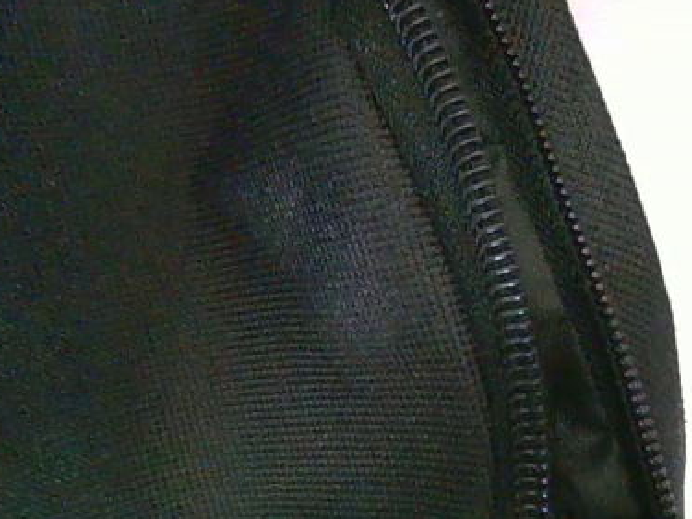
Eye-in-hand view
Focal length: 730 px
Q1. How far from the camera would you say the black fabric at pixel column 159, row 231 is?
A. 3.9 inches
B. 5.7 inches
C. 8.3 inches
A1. B. 5.7 inches

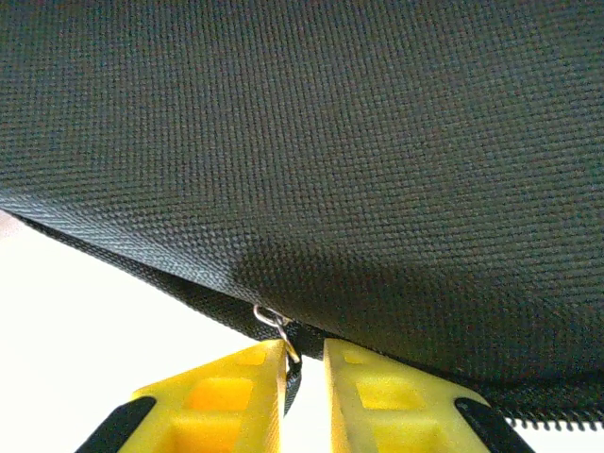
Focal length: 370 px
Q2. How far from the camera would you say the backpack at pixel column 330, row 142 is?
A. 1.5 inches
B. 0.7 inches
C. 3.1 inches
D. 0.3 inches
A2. C. 3.1 inches

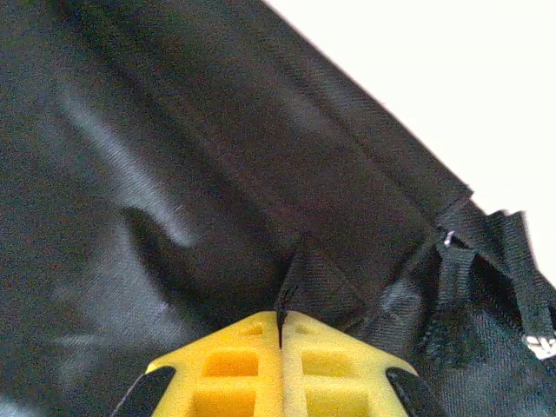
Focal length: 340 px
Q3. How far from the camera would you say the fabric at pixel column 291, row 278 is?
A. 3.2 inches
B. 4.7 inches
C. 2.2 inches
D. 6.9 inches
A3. B. 4.7 inches

